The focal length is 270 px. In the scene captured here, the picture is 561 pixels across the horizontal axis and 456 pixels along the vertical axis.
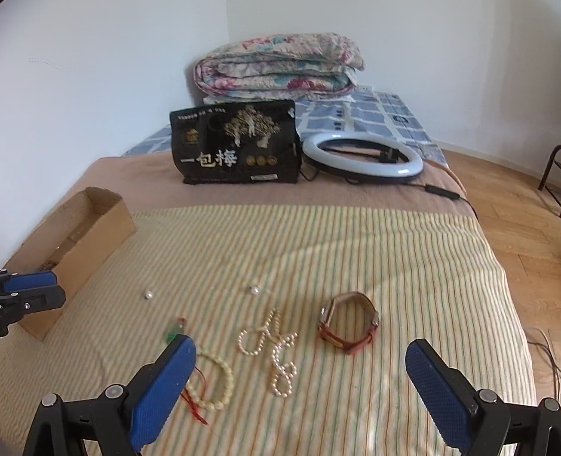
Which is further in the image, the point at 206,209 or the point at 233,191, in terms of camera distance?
the point at 233,191

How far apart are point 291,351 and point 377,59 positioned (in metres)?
1.599

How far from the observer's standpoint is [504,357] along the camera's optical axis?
0.591 ft

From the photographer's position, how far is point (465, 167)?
1.259 meters

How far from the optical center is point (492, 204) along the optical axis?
38.11 inches

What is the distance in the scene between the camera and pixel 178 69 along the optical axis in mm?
990

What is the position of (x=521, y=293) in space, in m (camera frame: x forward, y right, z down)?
(0.582, 0.793, 0.186)

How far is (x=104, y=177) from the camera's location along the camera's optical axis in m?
0.591

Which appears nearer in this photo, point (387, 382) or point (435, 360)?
point (435, 360)

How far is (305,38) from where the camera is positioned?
35.35 inches

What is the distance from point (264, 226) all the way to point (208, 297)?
131 millimetres

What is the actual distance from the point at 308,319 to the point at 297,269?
6.8 centimetres

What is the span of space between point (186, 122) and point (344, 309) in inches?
16.07

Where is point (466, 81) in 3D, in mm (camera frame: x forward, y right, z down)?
(1129, 1083, -942)

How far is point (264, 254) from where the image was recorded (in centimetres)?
32.5

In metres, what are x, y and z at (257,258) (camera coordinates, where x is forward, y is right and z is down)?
(0.319, -0.028, 0.037)

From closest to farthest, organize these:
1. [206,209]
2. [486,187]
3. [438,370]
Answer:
[438,370], [206,209], [486,187]

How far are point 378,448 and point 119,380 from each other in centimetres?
25.5

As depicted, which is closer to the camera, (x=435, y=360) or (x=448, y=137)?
(x=435, y=360)

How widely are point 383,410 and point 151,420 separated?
0.194m

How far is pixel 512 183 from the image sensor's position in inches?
44.85

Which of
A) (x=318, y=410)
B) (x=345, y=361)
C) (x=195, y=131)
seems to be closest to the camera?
(x=318, y=410)

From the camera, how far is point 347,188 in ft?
1.449
